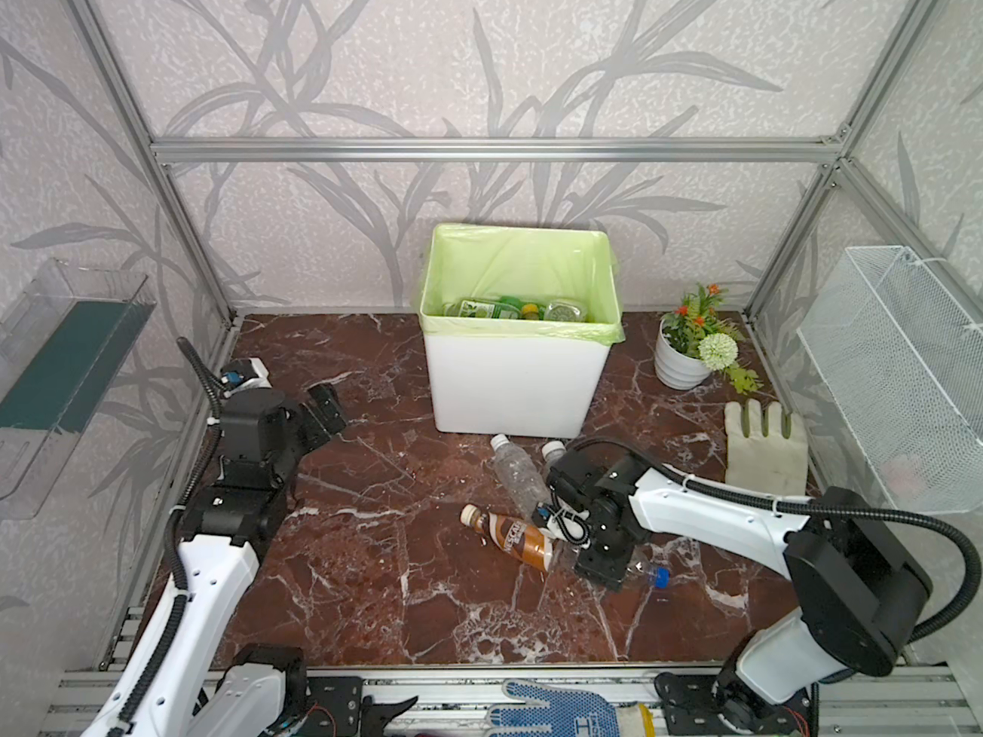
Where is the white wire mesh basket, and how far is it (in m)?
(939, 433), 0.781 m
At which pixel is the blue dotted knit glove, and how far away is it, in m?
(584, 730), 0.726 m
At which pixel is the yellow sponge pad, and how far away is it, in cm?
(637, 726), 73.0 cm
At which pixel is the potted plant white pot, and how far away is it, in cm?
(696, 341), 100.4 cm
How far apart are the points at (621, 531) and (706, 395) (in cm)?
51.4
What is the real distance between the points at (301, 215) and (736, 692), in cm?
103.8
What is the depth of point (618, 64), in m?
0.885
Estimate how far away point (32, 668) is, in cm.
72.8
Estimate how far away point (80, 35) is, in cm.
80.7
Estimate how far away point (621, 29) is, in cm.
85.0
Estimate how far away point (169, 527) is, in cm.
53.7
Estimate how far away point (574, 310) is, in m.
0.890
